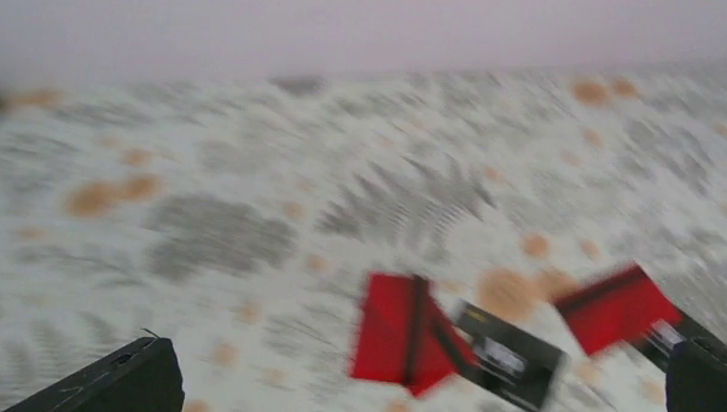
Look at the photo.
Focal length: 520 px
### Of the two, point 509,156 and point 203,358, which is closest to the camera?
point 203,358

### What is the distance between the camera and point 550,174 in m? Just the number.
0.472

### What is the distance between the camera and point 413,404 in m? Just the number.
0.362

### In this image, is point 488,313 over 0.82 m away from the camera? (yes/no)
no

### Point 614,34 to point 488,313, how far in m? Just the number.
0.331

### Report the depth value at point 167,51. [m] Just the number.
0.536

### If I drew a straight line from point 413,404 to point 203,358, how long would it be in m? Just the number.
0.153

